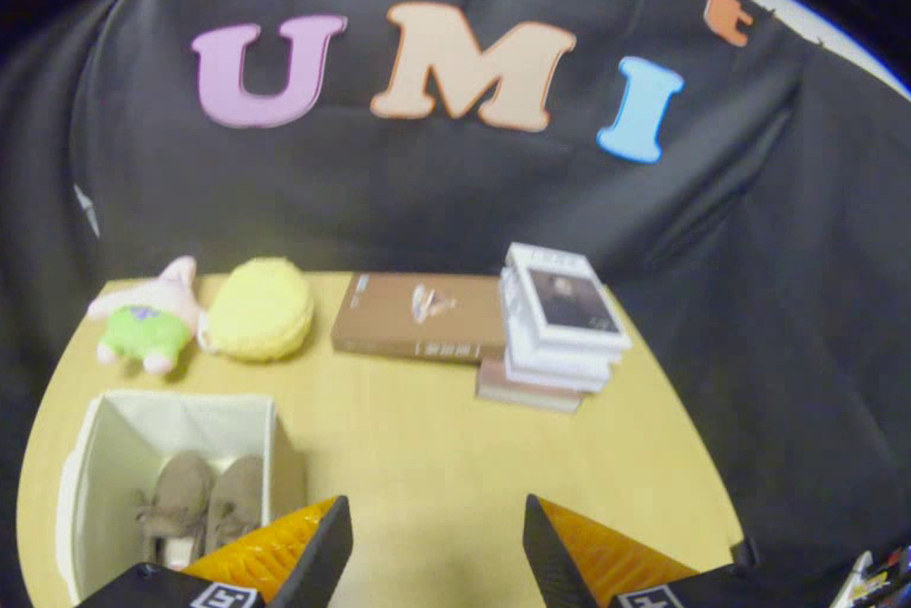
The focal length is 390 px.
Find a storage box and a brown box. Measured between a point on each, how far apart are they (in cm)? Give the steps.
Storage box: pixel (143, 424), depth ≈ 31.3 cm
Brown box: pixel (426, 318), depth ≈ 58.7 cm
Gap across the image ≈ 33.1 cm
Depth gap = 58.7 - 31.3 = 27.4 cm
Distance = √(gap across the image² + depth gap²) = √(33.1² + 27.4²) = 43.0 cm
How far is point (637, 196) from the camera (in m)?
0.780
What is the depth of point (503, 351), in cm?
56.6
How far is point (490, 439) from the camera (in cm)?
52.2
